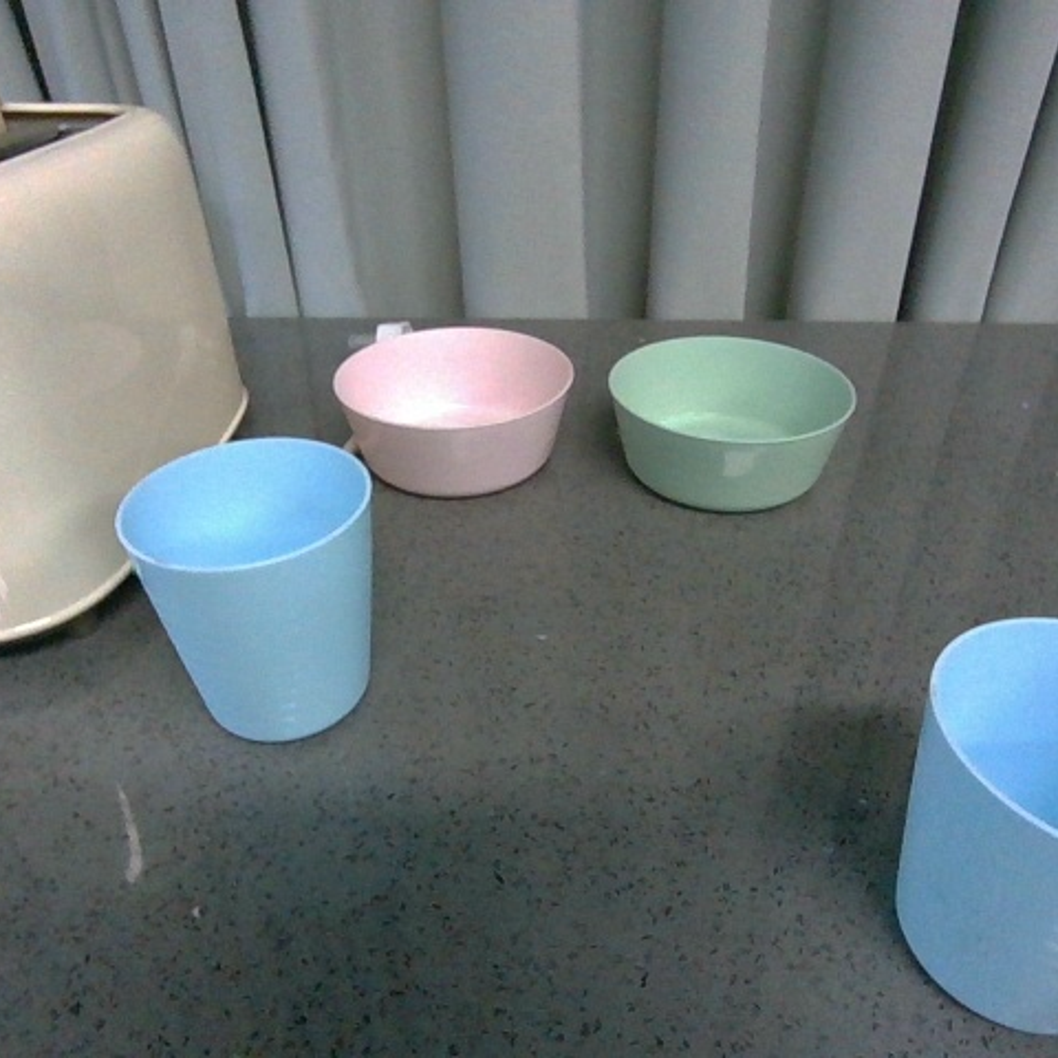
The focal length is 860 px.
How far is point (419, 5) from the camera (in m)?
0.542
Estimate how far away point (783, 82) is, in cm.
54.4
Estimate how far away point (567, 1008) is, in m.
0.222
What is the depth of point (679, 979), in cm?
22.8
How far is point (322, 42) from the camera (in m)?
0.531
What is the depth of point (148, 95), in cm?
54.6
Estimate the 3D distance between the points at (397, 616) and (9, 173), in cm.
21.2
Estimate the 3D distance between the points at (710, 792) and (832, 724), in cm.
5.6
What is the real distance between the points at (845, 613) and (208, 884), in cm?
25.5
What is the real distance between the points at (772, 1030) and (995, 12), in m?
0.577
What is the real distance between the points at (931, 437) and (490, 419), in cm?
25.0
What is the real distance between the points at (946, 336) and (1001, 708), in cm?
45.8
